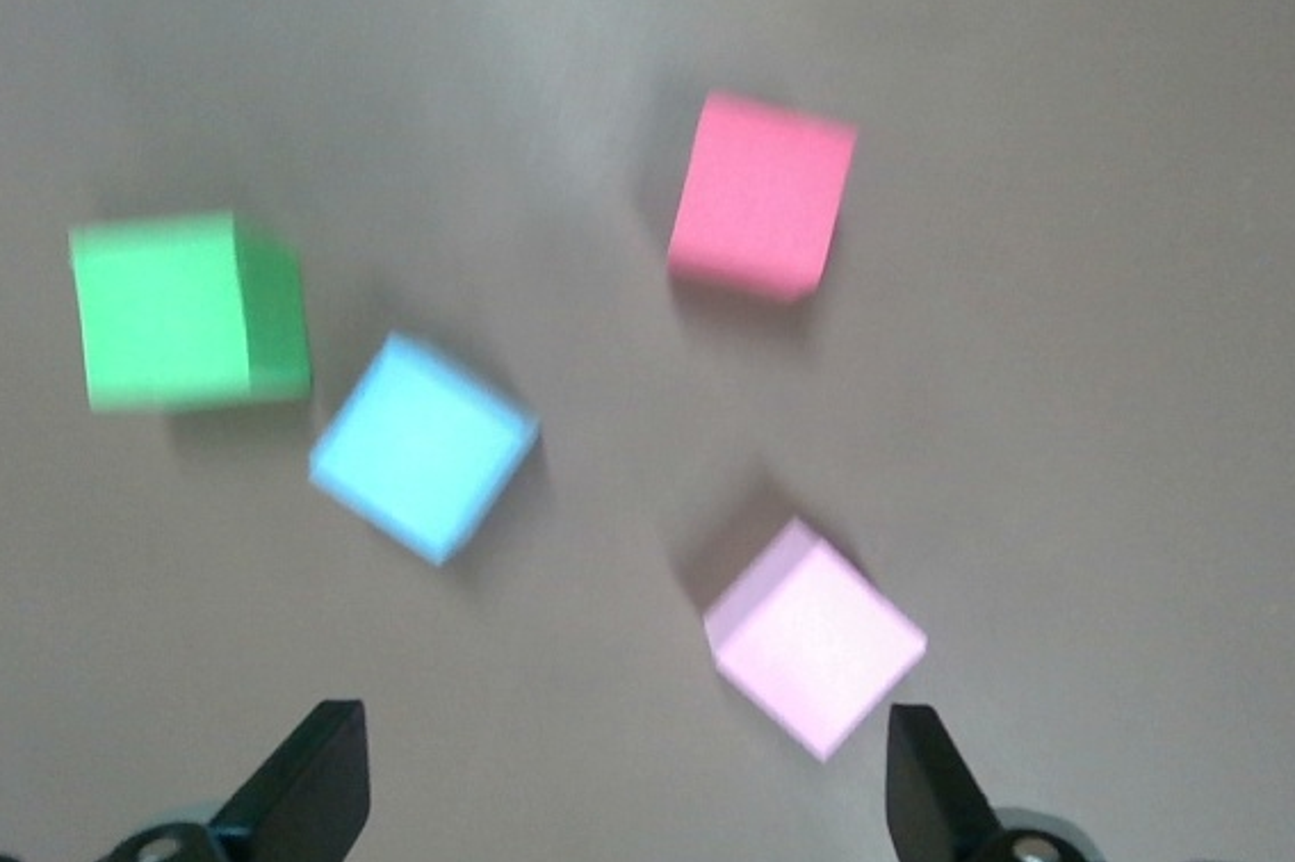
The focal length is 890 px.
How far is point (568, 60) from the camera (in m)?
0.394
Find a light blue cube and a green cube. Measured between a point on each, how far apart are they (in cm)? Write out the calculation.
Light blue cube: pixel (425, 445), depth ≈ 33.6 cm
Green cube: pixel (185, 308), depth ≈ 33.0 cm
Difference across the image ≈ 10.3 cm
Depth difference = 33.6 − 33.0 = 0.6 cm
Distance = √(difference across the image² + depth difference²) = √(10.3² + 0.6²) = 10.3 cm
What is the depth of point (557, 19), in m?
0.393
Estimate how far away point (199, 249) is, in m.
0.330
